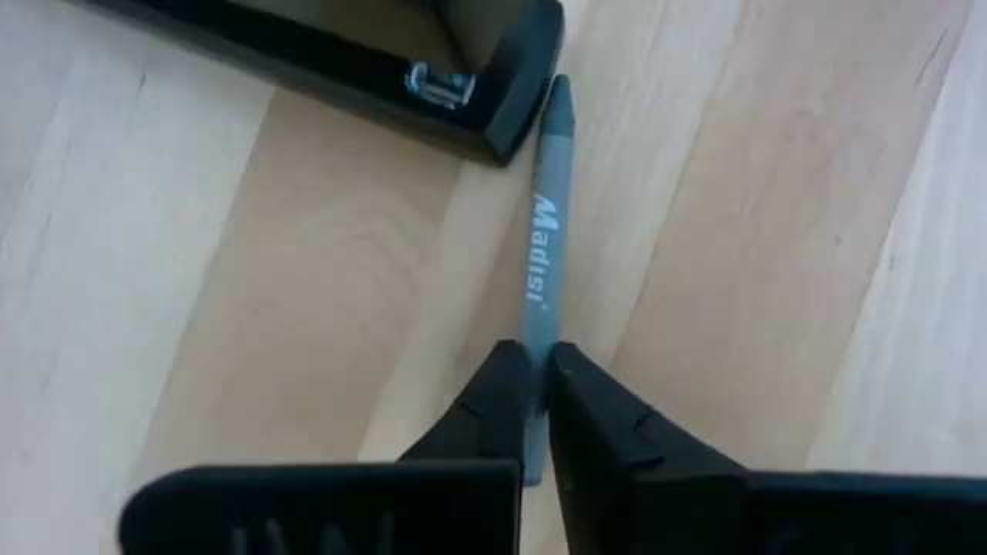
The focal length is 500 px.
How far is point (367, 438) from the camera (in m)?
0.109
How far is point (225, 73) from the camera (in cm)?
10.8
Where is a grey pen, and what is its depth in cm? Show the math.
Position in the image: (557, 141)
Opposite edges: (529, 485), (560, 76)
Span in the image = sqrt((560 - 529)**2 + (485 - 76)**2) = 410 px
Physical span ~ 8.4 cm
Depth = focal length * physical span / span in the image = 500 * 8.4 / 410 = 10.2 cm
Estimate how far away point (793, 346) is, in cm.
10.8
